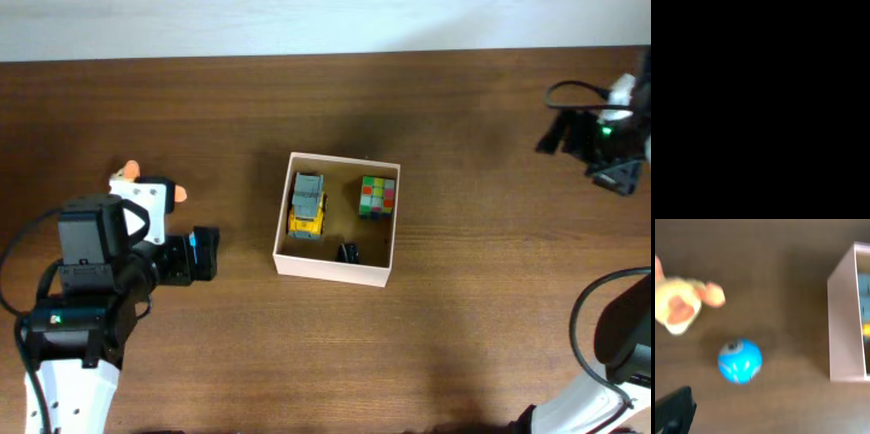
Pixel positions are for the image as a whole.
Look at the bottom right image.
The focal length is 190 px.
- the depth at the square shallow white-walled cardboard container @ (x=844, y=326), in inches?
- 11.0 in.
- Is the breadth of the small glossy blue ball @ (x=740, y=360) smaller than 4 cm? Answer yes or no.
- No.
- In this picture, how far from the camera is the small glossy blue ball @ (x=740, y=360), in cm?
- 24.3 cm.
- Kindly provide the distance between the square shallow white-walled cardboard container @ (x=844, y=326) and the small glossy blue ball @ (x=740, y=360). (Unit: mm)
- 151 mm.
